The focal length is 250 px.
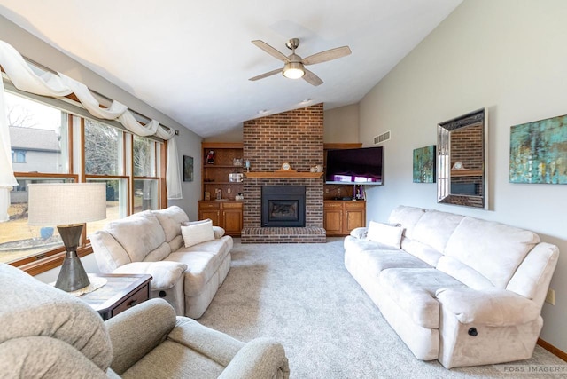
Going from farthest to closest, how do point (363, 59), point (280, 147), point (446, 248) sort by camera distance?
point (280, 147) → point (363, 59) → point (446, 248)

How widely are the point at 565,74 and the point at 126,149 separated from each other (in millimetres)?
4394

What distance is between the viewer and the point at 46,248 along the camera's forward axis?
2.12 meters

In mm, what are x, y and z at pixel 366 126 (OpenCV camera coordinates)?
(1920, -1458, 5781)

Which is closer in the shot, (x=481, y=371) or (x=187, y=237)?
(x=481, y=371)

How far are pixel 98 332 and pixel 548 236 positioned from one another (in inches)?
113

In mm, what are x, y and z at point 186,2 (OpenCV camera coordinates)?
(-730, -1408, 1878)

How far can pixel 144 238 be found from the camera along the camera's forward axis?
2570 millimetres

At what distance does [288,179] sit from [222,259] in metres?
2.87

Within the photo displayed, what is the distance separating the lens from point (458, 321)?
1661mm

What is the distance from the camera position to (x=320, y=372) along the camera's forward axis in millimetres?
1727

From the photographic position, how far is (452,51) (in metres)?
2.99

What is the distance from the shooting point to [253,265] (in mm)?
3812

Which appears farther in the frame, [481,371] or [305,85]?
[305,85]

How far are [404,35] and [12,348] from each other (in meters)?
4.26

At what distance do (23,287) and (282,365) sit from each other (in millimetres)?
936

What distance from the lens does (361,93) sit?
5.61m

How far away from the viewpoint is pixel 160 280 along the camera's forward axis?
82.0 inches

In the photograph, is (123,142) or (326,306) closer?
(326,306)

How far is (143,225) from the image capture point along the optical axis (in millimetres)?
2654

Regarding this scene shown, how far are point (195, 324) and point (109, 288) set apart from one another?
0.77m

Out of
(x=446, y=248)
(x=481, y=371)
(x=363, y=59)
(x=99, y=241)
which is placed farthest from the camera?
(x=363, y=59)

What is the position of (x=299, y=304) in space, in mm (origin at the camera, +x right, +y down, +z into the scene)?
(164, 1219, 2641)
